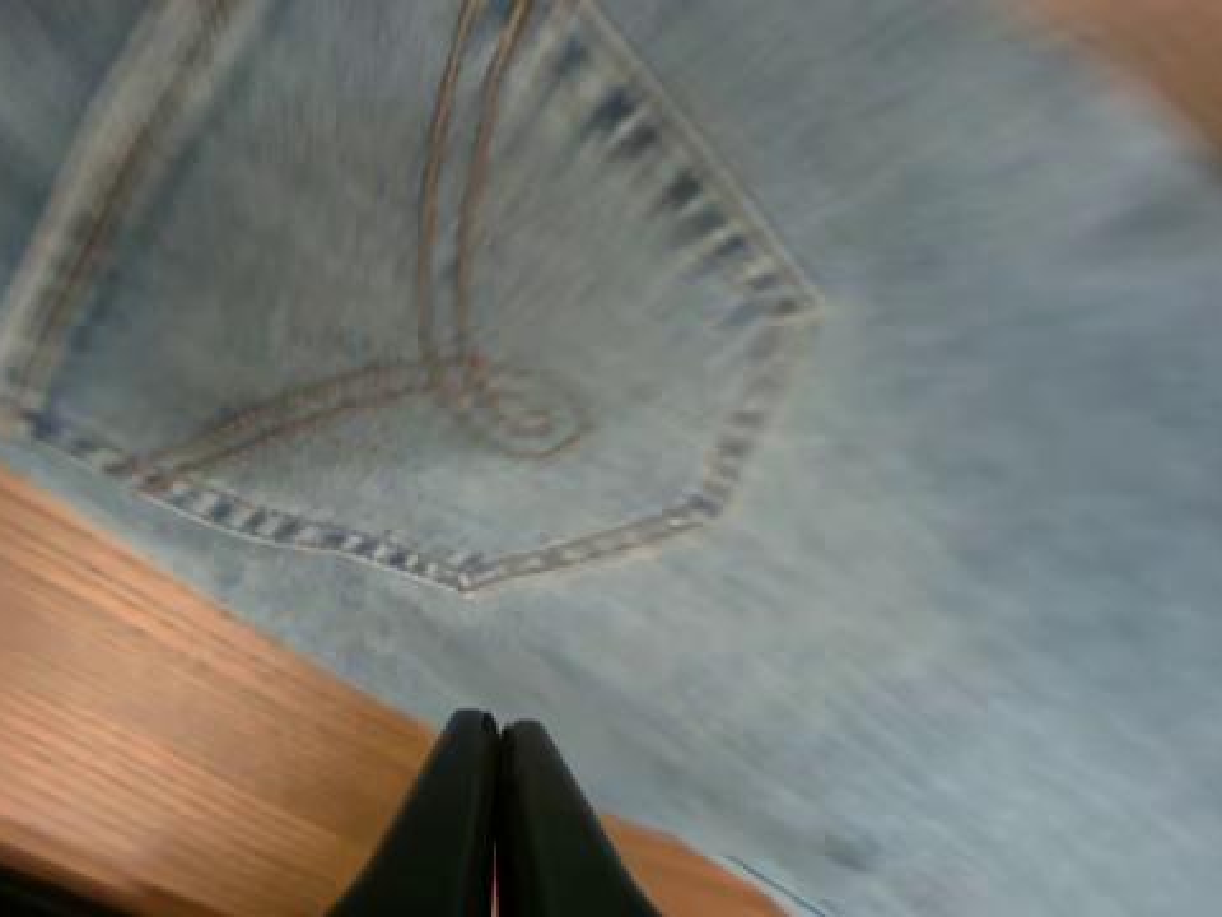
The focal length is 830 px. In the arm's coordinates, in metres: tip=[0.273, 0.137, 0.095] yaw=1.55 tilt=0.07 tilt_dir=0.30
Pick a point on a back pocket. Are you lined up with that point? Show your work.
Back pocket: at (423, 357)
Spot straight below the gripper: (488, 371)
Error right in the image ≈ -0.015 m
Error up in the image ≈ 0.004 m
Image right, in the arm's axes = (cos(yaw), sin(yaw)) = (cos(1.55), sin(1.55)) = (0.021, 1.000)
Image up, in the arm's axes = (-sin(yaw), cos(yaw)) = (-1.000, 0.021)
Move = error right * image right + error up * image up = -0.015 * (0.021, 1.000) + 0.004 * (-1.000, 0.021) = (-0.004, -0.015) m
Target = tip + move = (0.273, 0.137) + (-0.004, -0.015) = (0.269, 0.122) m
Distance to move = sqrt((-0.004)^2 + (-0.015)^2) = 0.016 m
Lined up (within 0.02 m)? 0.016 < 0.02, so yes
